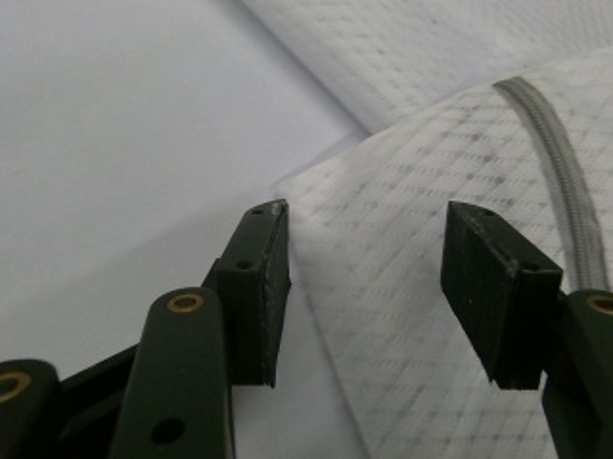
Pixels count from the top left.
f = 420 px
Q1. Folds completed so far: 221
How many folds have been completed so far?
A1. 221 folds

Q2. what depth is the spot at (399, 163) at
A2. about 130 mm

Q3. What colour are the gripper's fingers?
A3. Black

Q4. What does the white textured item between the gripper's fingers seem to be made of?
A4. It seems to be made of a thin woven or mesh-like fabric.

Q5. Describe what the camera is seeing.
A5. Two dark gripper fingers reach in from the bottom of the view, open over a white textured piece of material with a grey zip-like strip along its right side. More white textured material lies at the top, and a plain pale surface fills the left.

